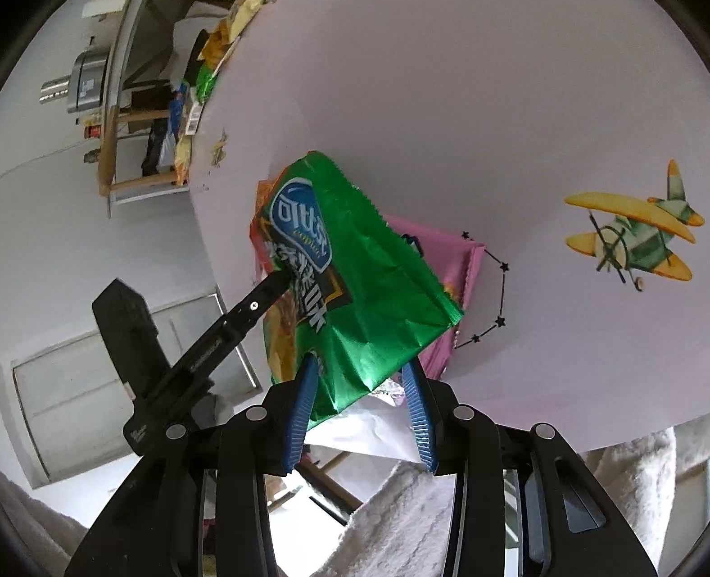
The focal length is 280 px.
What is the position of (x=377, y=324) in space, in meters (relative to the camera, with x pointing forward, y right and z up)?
(0.108, 0.009, -0.014)

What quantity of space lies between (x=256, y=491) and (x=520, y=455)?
0.071 m

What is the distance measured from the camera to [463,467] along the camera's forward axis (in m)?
0.059

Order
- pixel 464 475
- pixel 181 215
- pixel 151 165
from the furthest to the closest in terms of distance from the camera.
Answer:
pixel 181 215 → pixel 151 165 → pixel 464 475

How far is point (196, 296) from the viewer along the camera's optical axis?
179.1 centimetres

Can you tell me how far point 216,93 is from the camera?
28.2cm

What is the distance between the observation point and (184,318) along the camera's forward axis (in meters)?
1.732

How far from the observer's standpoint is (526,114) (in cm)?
7.7

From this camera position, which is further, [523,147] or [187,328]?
[187,328]

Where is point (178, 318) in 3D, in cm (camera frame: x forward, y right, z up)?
(169.6, -127.6, -21.1)

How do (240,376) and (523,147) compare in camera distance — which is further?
(240,376)

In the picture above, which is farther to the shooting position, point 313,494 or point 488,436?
point 313,494

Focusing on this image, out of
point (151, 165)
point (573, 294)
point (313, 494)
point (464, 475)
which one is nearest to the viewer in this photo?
point (464, 475)

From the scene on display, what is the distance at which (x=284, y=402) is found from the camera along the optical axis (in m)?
0.087

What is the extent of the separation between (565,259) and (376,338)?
0.267ft

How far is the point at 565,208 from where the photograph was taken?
0.078m

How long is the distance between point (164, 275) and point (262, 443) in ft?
6.739

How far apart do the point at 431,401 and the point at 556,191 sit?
89mm

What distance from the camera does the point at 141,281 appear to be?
150.8 cm

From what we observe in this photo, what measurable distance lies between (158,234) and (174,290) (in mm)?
434

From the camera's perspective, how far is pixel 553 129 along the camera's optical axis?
0.232 feet

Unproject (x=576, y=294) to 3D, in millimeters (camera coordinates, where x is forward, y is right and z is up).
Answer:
(81, 84, -2)

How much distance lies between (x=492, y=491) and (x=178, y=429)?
0.292 ft
